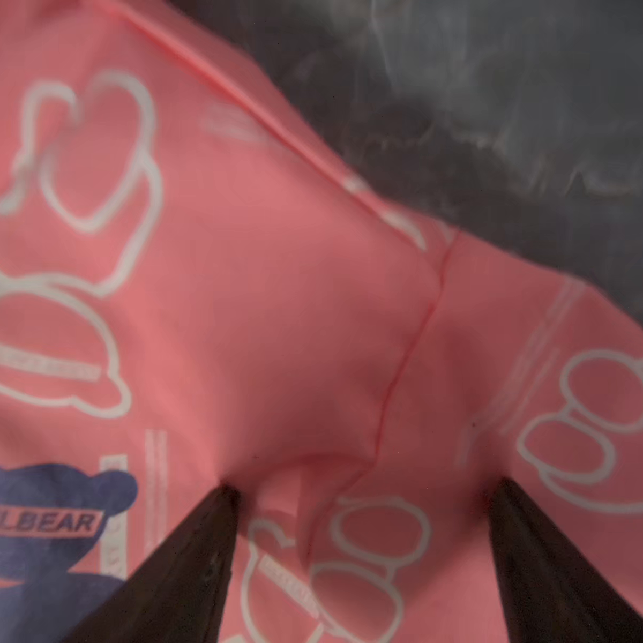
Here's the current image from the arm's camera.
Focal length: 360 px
Where does the navy LILBEAR logo sit relative to the end effector, in its frame, along all three axes (centimetres)?
Left: 8.4 centimetres, up: 0.4 centimetres, back: 0.2 centimetres.
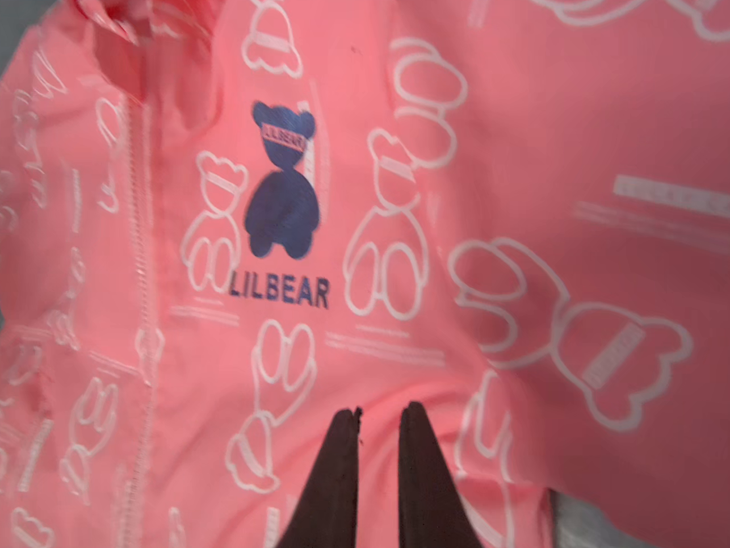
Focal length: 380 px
Where does the navy bear logo sit relative to the end effector, in its frame, along all three axes (centimetres)?
Left: 4.2 centimetres, up: 1.8 centimetres, forward: 9.1 centimetres.
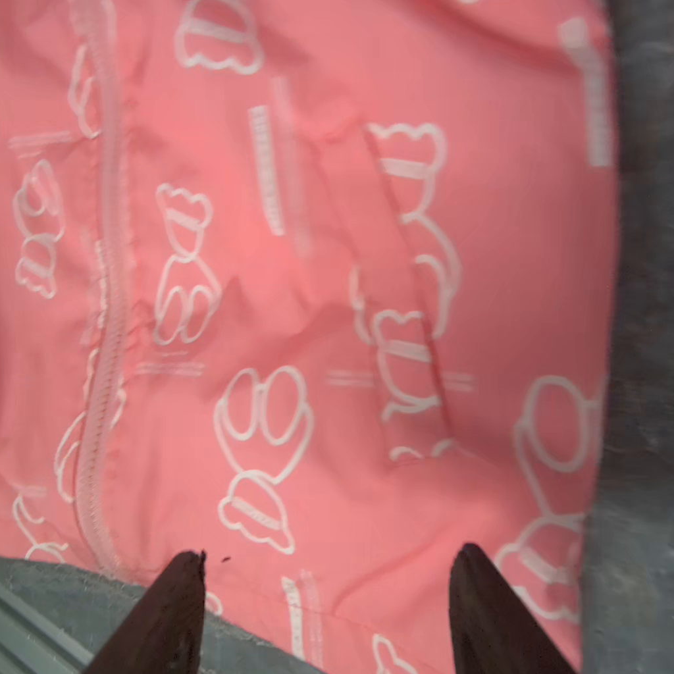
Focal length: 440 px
Where does the fabric at (222,302) sit relative to the end effector, in its frame, along all three axes (centimetres)?
Left: 4.1 centimetres, up: 2.1 centimetres, forward: 10.1 centimetres.
